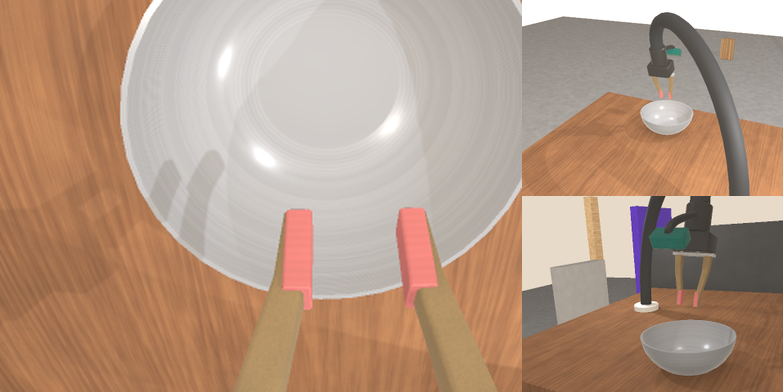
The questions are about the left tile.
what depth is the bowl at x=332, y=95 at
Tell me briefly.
Measured from the camera, the bowl at x=332, y=95 is 25.9cm away.
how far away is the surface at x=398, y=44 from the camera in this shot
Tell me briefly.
The surface at x=398, y=44 appears at a camera distance of 24.0cm.
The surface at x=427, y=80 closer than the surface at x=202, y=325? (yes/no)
yes
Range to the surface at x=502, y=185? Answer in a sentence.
The distance from the camera to the surface at x=502, y=185 comes out to 21.9cm.
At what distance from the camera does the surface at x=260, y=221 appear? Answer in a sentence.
In this image, the depth of the surface at x=260, y=221 is roughly 27.0cm.
